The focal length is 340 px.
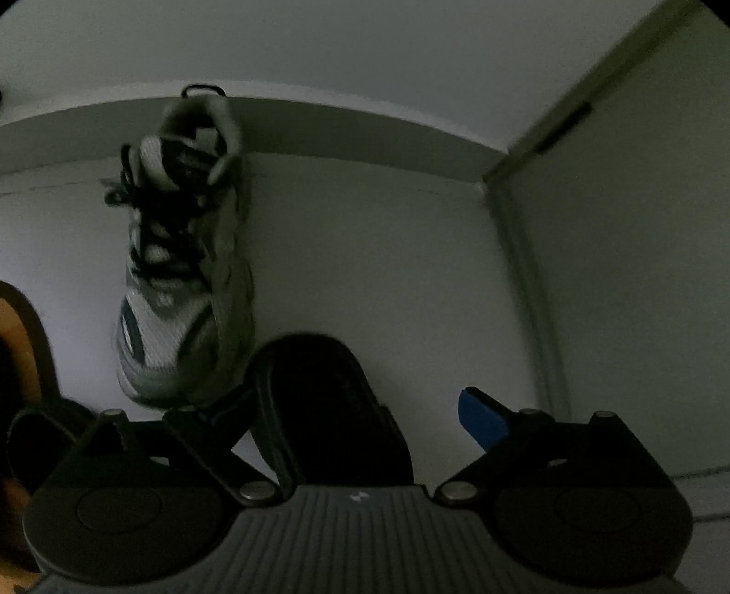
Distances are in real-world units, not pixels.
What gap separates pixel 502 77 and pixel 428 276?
9.41 inches

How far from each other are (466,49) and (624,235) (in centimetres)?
25.4

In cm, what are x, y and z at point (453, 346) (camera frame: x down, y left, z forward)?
(5.0, -9.1, 34.0)

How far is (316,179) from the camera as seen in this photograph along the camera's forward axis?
34.6 centimetres

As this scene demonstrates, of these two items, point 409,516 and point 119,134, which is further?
point 119,134

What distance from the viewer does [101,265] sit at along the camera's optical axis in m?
0.230

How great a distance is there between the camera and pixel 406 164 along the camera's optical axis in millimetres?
397

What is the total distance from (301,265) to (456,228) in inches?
7.90

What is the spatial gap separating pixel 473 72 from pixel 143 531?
0.397 metres

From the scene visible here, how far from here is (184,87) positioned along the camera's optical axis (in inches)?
9.11

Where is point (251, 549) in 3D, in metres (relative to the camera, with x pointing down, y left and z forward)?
(0.039, 0.018, 0.040)

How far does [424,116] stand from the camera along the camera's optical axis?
0.332m

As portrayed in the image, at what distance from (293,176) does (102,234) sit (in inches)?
7.90

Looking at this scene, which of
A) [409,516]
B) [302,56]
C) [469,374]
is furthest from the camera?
[469,374]

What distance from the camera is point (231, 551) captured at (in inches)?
1.54

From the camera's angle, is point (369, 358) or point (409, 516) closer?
point (409, 516)

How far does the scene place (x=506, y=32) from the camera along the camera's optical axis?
0.234 meters

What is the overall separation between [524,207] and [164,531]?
483 mm

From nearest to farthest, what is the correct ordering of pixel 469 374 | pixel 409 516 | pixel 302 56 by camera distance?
pixel 409 516 < pixel 302 56 < pixel 469 374

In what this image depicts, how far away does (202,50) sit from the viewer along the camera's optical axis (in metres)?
0.214

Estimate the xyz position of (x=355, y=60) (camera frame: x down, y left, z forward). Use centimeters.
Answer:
(-22.0, 0.8, 26.3)

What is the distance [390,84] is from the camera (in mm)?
294

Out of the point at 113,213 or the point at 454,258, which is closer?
the point at 113,213
